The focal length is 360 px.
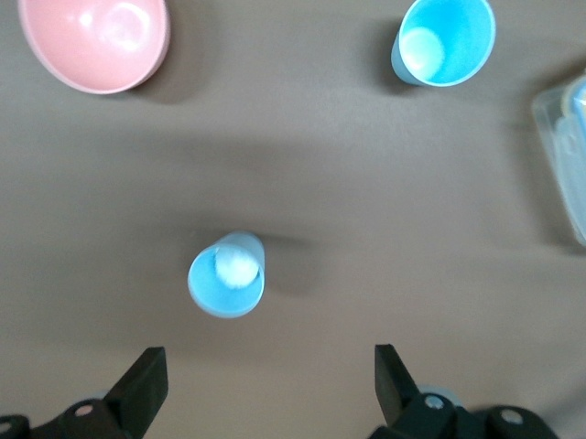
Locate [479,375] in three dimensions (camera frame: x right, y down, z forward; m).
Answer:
(0.241, 0.203, 0.460)

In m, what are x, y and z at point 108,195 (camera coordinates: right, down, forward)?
(-0.223, -0.031, 0.422)

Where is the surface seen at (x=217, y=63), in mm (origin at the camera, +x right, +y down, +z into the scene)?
(-83, -168, 376)

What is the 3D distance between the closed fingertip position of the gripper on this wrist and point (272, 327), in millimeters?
305

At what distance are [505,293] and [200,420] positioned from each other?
0.446 metres

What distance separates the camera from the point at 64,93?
393 millimetres

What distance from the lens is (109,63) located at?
36.8 cm

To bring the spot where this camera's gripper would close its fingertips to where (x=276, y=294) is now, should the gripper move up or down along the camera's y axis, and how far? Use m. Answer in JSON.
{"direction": "down", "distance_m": 0.033}

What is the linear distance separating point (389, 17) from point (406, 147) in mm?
132

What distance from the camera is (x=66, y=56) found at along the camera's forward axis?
353 millimetres

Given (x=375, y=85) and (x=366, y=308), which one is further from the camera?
(x=366, y=308)

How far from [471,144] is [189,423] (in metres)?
0.525

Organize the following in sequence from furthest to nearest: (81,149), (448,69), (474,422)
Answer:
(81,149), (448,69), (474,422)

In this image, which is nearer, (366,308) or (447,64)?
(447,64)

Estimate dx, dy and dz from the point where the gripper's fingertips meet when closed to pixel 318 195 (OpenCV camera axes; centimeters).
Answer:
(3.7, -8.9, 24.4)

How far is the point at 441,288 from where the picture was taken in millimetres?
430

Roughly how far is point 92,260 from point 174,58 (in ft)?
0.876

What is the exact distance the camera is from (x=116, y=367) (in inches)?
19.19

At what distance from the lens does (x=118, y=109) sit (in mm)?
394

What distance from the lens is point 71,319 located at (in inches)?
18.54

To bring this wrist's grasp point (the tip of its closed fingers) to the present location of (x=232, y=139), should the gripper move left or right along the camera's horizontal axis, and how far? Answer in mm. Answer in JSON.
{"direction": "left", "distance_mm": 60}

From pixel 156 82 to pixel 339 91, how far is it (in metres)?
0.199

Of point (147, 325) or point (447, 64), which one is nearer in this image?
point (447, 64)

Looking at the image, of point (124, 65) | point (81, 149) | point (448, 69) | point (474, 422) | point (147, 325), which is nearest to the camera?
point (474, 422)

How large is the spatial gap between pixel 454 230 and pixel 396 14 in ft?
0.795

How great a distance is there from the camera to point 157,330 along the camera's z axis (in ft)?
1.537

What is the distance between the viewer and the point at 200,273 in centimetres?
38.5
